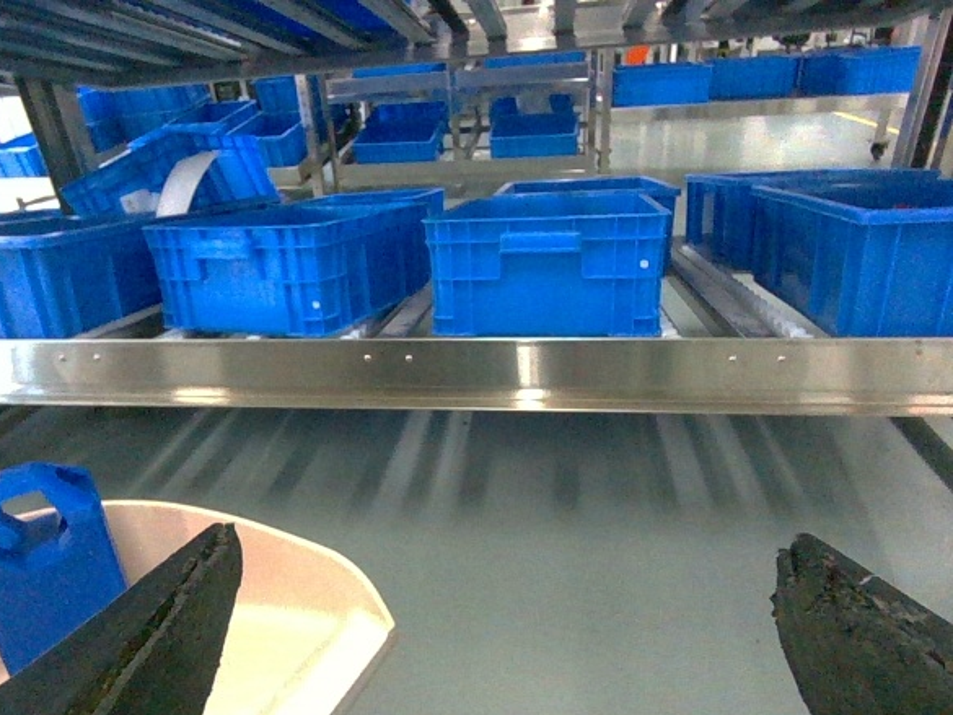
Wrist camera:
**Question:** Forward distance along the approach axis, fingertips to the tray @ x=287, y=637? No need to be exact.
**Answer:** I'd say 0.11 metres.

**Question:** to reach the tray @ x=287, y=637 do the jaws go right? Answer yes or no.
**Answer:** no

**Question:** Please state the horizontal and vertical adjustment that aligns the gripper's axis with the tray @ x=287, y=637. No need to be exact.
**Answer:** Move the gripper 0.07 metres left and 0.15 metres down.

